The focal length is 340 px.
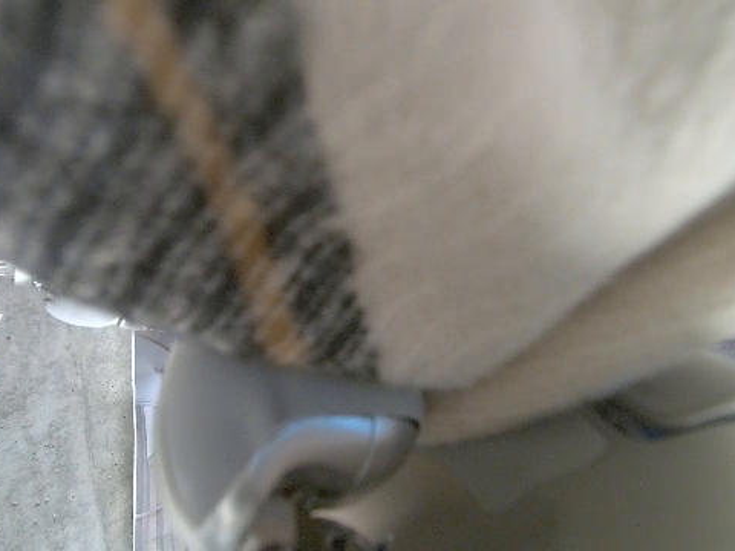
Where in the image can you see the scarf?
[337, 169]

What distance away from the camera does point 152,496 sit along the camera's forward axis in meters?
0.76

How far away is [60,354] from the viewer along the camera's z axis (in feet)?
2.34

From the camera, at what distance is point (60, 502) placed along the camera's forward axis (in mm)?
655

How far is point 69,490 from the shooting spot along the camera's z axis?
675 mm

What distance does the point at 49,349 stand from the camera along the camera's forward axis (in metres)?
0.69

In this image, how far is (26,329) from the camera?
2.173 feet

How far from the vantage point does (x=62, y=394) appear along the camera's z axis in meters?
0.70

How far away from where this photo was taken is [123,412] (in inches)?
32.17
